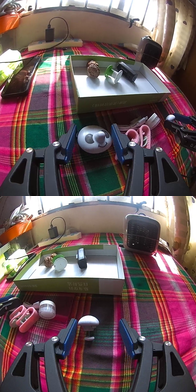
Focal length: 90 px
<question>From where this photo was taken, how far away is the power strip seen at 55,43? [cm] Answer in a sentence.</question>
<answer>Relative to the camera, the power strip seen at 55,43 sits at a depth of 32.4 centimetres.</answer>
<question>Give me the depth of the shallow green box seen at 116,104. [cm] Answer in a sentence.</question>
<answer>The picture puts the shallow green box seen at 116,104 at a depth of 14.9 centimetres.</answer>
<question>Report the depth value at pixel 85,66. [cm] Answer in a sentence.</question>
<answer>Pixel 85,66 sits 23.8 centimetres from the camera.</answer>
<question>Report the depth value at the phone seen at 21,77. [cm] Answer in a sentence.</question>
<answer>From the look of it, the phone seen at 21,77 is 16.9 centimetres from the camera.</answer>
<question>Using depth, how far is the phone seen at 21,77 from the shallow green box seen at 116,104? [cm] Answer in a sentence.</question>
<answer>As the crow flies, the phone seen at 21,77 to the shallow green box seen at 116,104 is 22.8 centimetres.</answer>
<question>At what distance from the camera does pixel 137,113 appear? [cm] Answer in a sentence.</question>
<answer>Measured from the camera, pixel 137,113 is 16.9 centimetres away.</answer>
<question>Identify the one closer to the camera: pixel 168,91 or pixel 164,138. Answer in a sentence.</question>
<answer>Comparing pixel 168,91 with pixel 164,138, the nearer to the camera is pixel 164,138.</answer>
